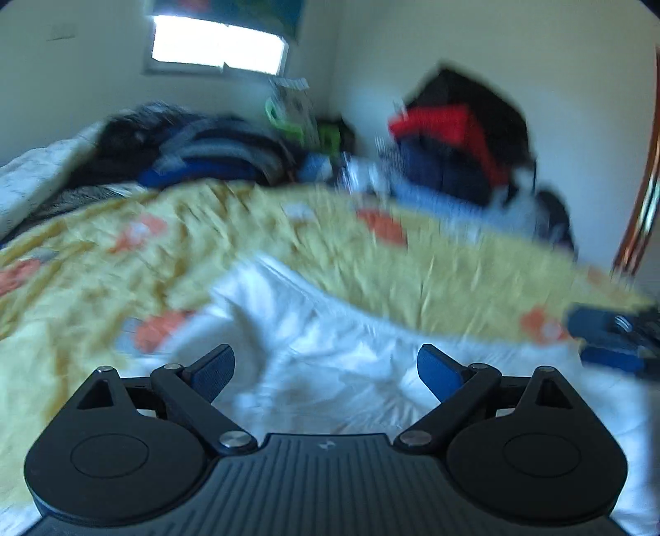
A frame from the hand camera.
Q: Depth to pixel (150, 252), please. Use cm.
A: about 31.7 centimeters
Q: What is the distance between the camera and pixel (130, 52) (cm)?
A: about 115.8 centimeters
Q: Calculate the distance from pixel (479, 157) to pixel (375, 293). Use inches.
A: about 54.5 inches
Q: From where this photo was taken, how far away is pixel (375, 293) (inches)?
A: about 13.6 inches
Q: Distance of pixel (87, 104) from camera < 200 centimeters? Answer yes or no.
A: yes
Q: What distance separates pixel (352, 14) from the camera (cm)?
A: about 205.8 centimeters
